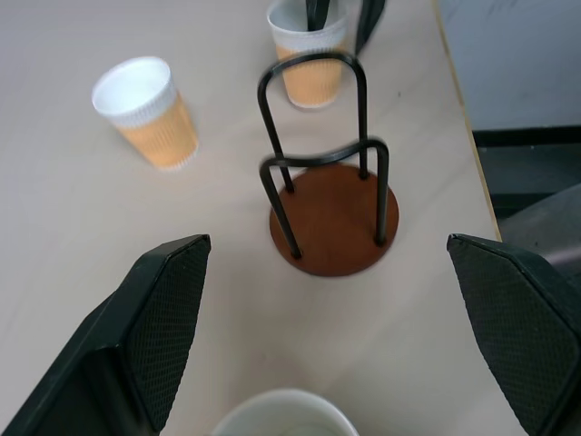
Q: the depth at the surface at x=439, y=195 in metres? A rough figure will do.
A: approximately 0.29 m
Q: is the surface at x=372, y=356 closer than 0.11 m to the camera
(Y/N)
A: N
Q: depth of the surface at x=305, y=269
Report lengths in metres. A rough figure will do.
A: approximately 0.28 m
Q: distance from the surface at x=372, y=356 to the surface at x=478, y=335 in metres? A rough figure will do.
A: approximately 0.17 m
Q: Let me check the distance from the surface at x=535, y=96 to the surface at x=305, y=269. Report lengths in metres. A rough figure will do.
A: approximately 0.92 m
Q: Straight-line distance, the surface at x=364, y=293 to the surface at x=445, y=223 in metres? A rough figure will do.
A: approximately 0.08 m
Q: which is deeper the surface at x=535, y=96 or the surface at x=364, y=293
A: the surface at x=535, y=96
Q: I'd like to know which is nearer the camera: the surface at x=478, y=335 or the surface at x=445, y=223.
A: the surface at x=478, y=335
